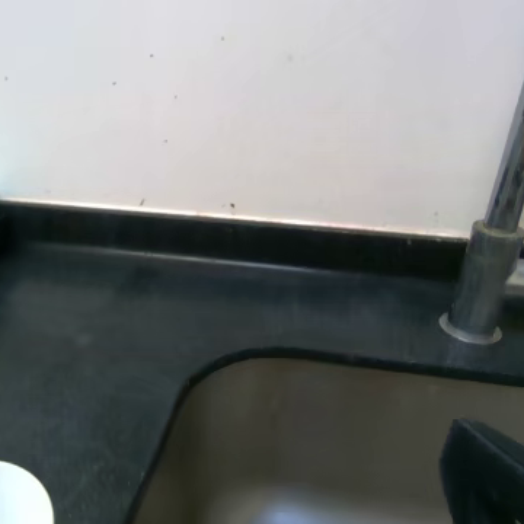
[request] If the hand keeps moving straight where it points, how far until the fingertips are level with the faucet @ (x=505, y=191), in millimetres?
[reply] 264
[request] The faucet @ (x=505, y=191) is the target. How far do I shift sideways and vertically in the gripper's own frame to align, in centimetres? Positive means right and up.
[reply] [20.9, -3.9]
